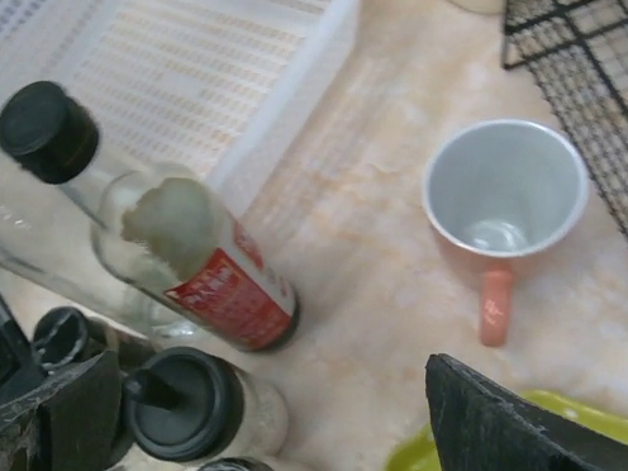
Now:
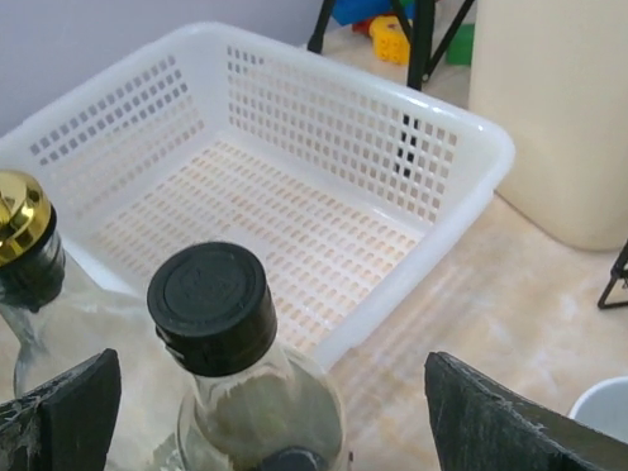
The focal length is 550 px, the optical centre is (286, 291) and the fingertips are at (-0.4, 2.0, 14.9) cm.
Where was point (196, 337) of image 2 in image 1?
[28, 154]
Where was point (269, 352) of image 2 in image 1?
[101, 157]
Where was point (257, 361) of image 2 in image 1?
[92, 164]
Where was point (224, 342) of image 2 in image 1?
[54, 153]
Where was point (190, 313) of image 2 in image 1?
[21, 139]
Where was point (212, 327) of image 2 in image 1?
[37, 144]
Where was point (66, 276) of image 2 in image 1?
out of view
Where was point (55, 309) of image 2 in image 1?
out of view
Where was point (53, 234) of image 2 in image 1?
out of view
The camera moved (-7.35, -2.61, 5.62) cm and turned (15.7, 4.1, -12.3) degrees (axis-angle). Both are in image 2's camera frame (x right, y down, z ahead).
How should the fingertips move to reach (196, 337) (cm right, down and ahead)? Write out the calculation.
Match in image 1: (28, 154)
Lens distortion: small
With the camera's turn undone = (28, 154) rotated by (-15.7, -4.1, 12.3) degrees = (10, 249)
Shift in x = 10 - 196 = -186 px
Pixels from centre = 10 - 286 = -276 px
Depth = (focal length * move right - pixels from centre * move ahead) / shift = (550 * (-7.35) - (-276) * 5.62) / (-186) = (-4042.5 - (-1551.12)) / (-186) = -2491.38 / (-186) = 13.4 cm
Right of the camera = (x - centre x) * depth / focal length = (196 - 286) * 13.4 / 550 = -2.2 cm
Down from the camera = (y - centre y) * depth / focal length = (337 - 291) * 13.4 / 550 = 1.1 cm
From the fingertips = (right, down, depth) - fingertips = (-2.2, 1.1, 13.4) - (-0.4, 2.0, 14.9) = (-1.8, -0.9, -1.5) cm
If I closed now, would that point be between the fingertips? maybe
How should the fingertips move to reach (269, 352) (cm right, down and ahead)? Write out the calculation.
Match in image 1: (101, 157)
Lens distortion: small
With the camera's turn undone = (101, 157) rotated by (-15.7, -4.1, 12.3) degrees = (81, 268)
Shift in x = 81 - 269 = -188 px
Pixels from centre = 81 - 286 = -205 px
Depth = (focal length * move right - pixels from centre * move ahead) / shift = (550 * (-7.35) - (-205) * 5.62) / (-188) = (-4042.5 - (-1152.1)) / (-188) = -2890.4 / (-188) = 15.4 cm
Right of the camera = (x - centre x) * depth / focal length = (269 - 286) * 15.4 / 550 = -0.5 cm
Down from the camera = (y - centre y) * depth / focal length = (352 - 291) * 15.4 / 550 = 1.7 cm
From the fingertips = (right, down, depth) - fingertips = (-0.5, 1.7, 15.4) - (-0.4, 2.0, 14.9) = (-0.1, -0.3, 0.5) cm
If I closed now, would that point be between the fingertips? maybe
